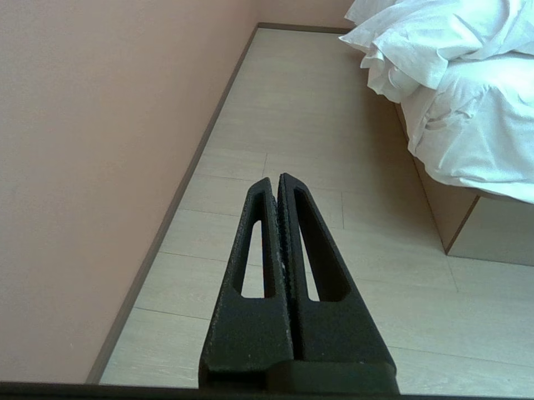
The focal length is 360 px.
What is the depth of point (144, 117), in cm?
89.2
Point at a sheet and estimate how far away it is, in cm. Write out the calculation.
Position in the image: (503, 126)
Edges: (500, 56), (500, 194)
Span in pixels = 194 − 56 = 138 px
Real span ≈ 30.6 cm
Depth = focal length × real span ÷ span in pixels = 360 × 30.6 ÷ 138 = 79.8 cm
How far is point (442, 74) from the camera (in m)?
0.809
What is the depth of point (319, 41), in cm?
254.2
